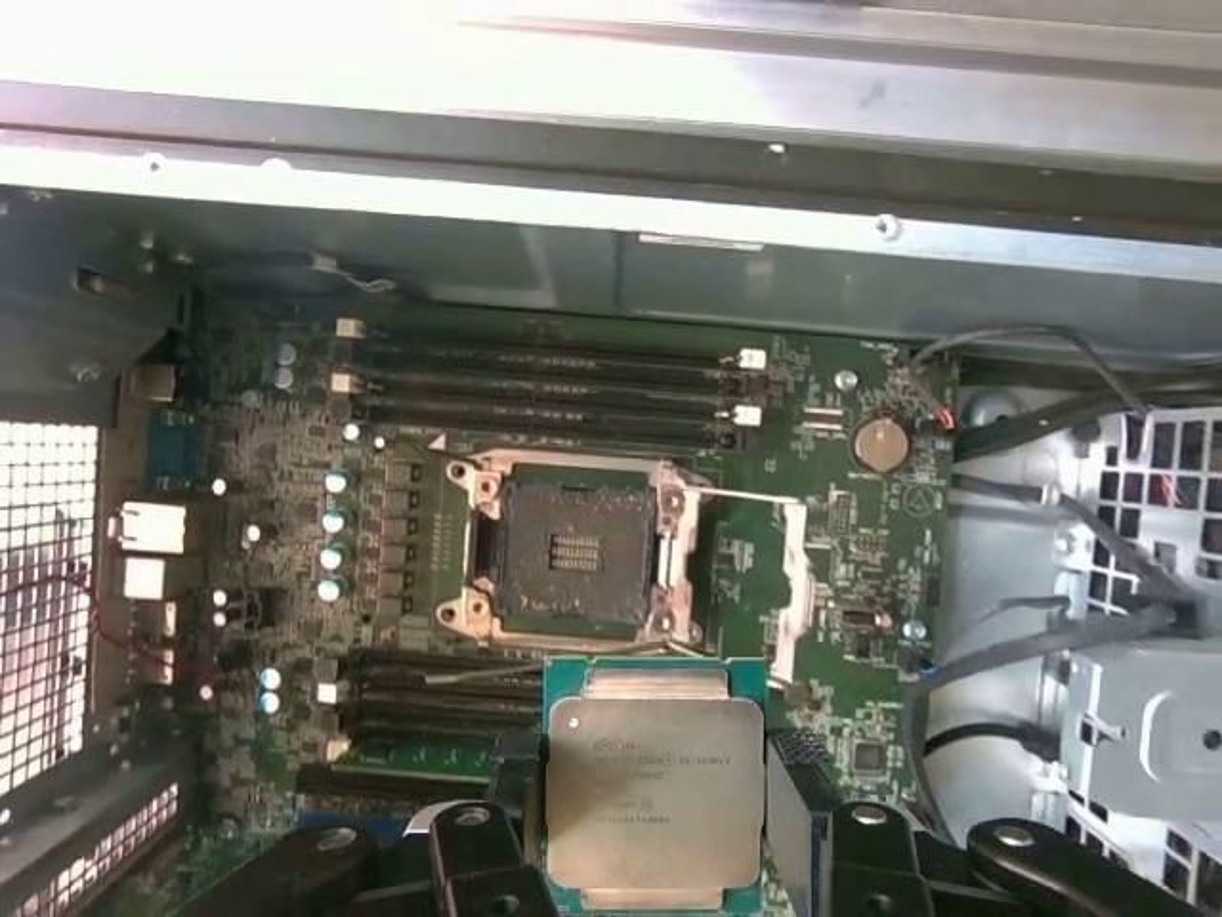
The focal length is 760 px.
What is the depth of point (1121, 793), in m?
0.216
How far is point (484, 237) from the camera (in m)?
0.213
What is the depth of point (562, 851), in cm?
14.6
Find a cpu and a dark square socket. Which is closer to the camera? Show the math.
Cpu: at (650, 791), depth: about 14.5 cm
Dark square socket: at (569, 554), depth: about 29.4 cm
Compare the depths: 14.5 < 29.4
Closer: cpu
